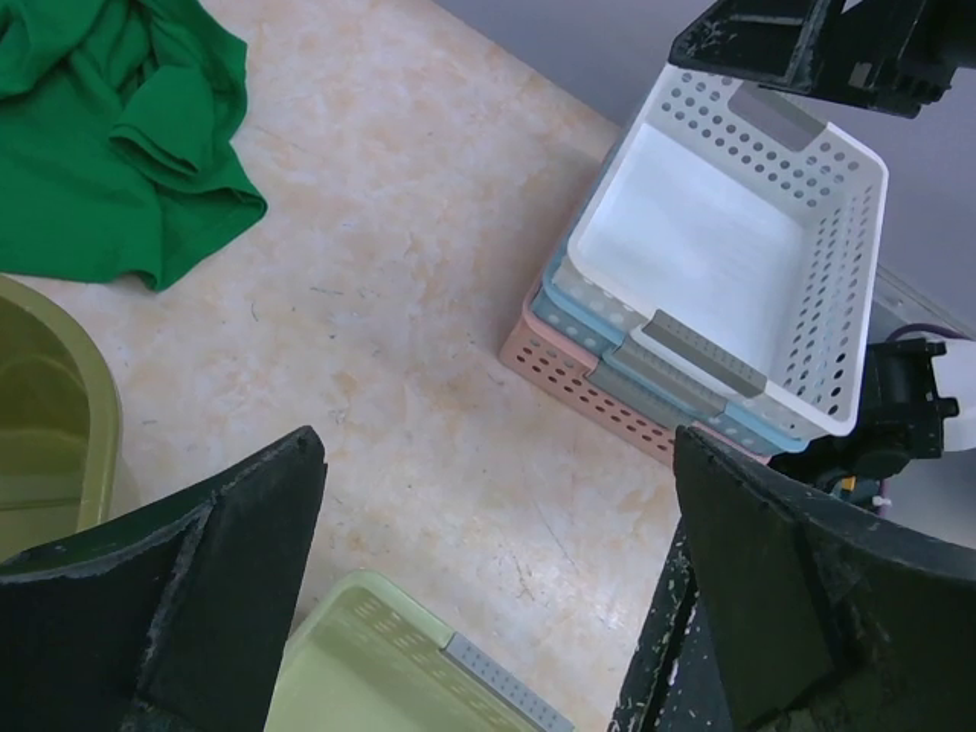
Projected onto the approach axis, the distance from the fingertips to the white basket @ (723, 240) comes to 339 mm.
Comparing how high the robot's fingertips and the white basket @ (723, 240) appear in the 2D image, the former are lower.
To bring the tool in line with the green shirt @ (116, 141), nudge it left.
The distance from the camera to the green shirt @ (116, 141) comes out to 407 mm.
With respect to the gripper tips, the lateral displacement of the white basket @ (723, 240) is 194 mm right.
